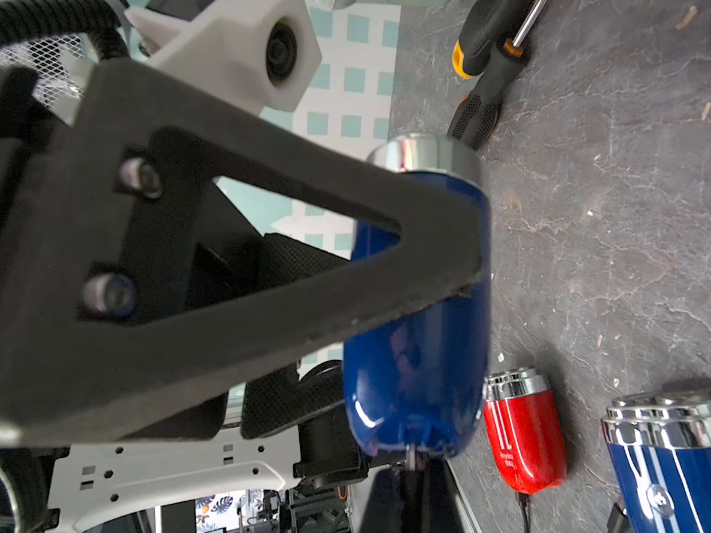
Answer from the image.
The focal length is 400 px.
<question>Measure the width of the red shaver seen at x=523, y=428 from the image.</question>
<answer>4.6 cm</answer>
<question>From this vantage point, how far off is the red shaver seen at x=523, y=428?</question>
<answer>24.6 cm</answer>
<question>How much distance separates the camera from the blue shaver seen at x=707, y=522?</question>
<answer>14.5 cm</answer>
